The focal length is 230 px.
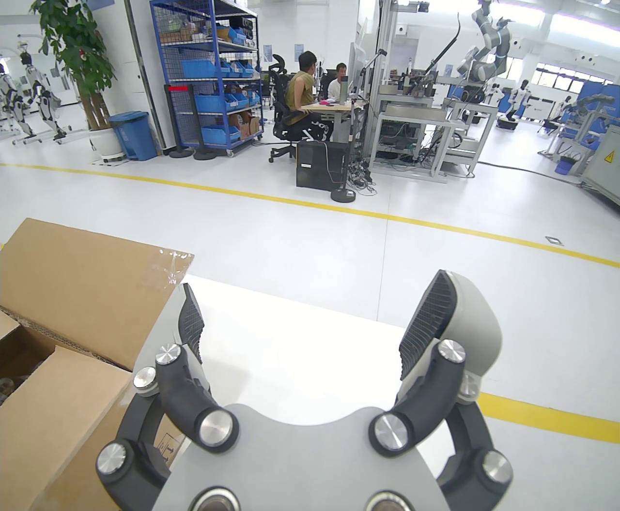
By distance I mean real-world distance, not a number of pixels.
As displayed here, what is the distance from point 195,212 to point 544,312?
99.12 inches

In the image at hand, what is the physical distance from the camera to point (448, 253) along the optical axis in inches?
63.90

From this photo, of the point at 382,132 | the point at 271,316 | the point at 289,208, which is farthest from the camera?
the point at 382,132

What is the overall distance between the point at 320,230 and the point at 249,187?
1061mm

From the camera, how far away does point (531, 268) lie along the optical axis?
4.955 feet

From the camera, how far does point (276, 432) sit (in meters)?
0.056

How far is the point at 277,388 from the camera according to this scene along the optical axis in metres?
0.339

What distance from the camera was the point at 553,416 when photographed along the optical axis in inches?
33.42

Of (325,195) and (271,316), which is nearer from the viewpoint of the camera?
(271,316)

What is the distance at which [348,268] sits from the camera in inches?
58.87

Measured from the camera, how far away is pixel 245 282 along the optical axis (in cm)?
140.3

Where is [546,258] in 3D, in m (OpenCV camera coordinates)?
(1.748, 0.022, 1.584)

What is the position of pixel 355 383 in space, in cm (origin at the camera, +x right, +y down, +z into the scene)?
(7.6, 19.0, 34.5)

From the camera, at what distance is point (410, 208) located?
210.9 cm

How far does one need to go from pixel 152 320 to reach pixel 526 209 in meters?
3.020

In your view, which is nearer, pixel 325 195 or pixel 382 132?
pixel 325 195

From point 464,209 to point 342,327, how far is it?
89.59 inches
